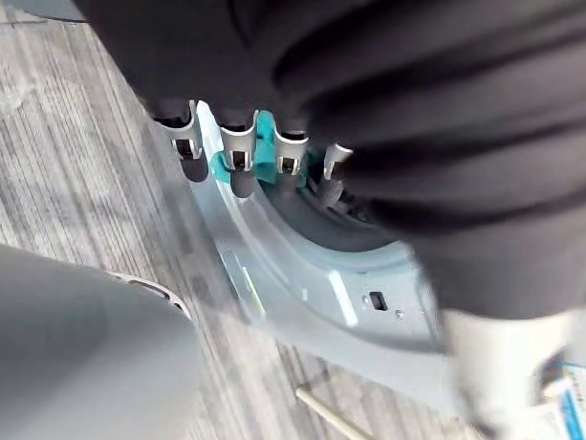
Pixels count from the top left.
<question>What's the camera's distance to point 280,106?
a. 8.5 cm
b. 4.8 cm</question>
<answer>a.</answer>
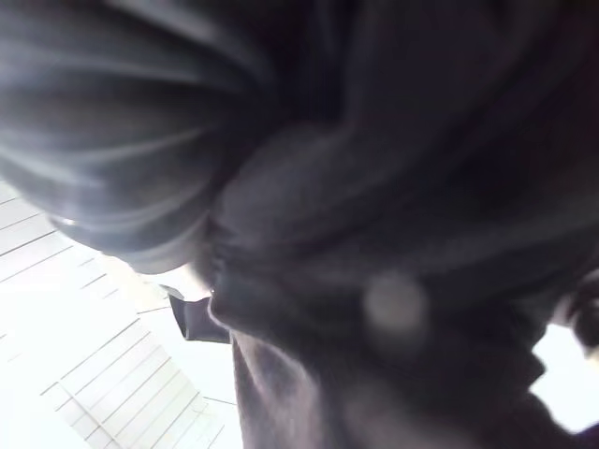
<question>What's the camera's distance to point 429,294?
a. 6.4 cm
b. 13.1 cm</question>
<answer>a.</answer>
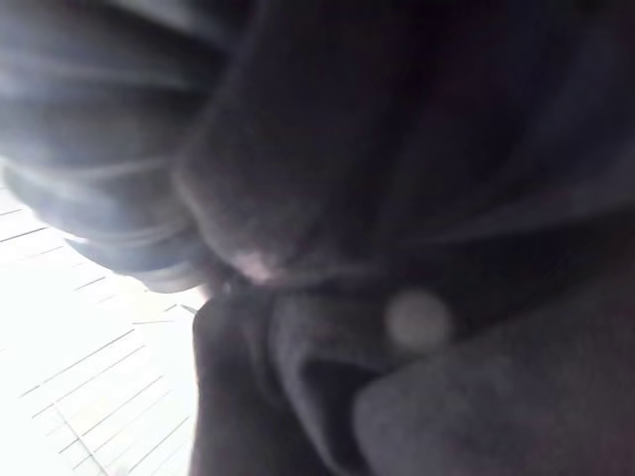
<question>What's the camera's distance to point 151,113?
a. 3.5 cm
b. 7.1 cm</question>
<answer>b.</answer>
